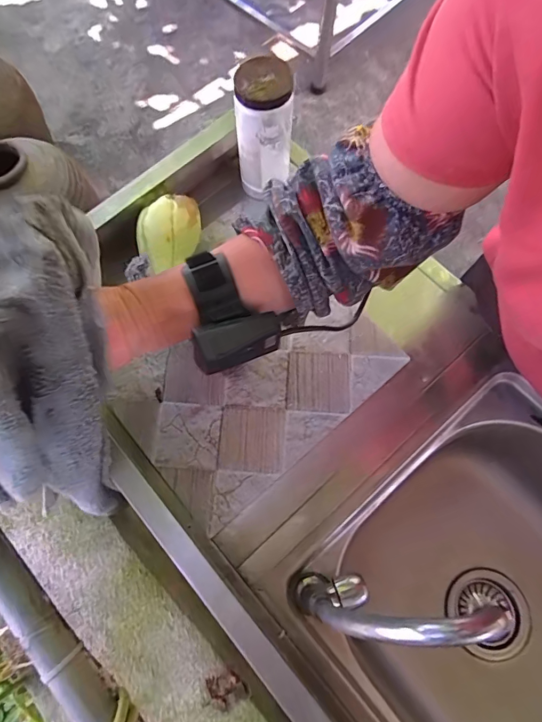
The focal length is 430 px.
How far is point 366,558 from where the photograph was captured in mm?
617

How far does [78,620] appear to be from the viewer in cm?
46.1

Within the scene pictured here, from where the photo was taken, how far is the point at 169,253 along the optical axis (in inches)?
18.95

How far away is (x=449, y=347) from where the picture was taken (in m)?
0.517

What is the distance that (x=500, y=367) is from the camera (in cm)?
51.2

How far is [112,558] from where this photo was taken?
482mm

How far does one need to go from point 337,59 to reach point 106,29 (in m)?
0.876

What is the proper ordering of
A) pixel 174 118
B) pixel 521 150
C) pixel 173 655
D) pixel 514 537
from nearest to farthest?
1. pixel 521 150
2. pixel 173 655
3. pixel 514 537
4. pixel 174 118

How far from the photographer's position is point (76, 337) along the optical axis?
262mm

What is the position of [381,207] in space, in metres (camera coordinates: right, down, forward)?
(0.073, -0.103, 0.290)

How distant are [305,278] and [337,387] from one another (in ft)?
0.621

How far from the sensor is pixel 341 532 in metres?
0.460

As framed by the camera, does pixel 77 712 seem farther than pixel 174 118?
No

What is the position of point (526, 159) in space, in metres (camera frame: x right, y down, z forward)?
(0.118, -0.093, 0.205)

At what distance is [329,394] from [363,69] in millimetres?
1457

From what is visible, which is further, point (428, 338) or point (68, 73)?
point (68, 73)

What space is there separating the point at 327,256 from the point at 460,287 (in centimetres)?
29.5

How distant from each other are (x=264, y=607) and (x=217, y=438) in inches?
6.94

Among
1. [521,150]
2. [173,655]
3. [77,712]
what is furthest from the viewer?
[173,655]

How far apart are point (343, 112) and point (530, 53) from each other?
5.005 ft

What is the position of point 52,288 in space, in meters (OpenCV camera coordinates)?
(-0.127, -0.042, 0.240)

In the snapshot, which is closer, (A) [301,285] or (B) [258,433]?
(A) [301,285]

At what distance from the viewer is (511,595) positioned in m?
0.590
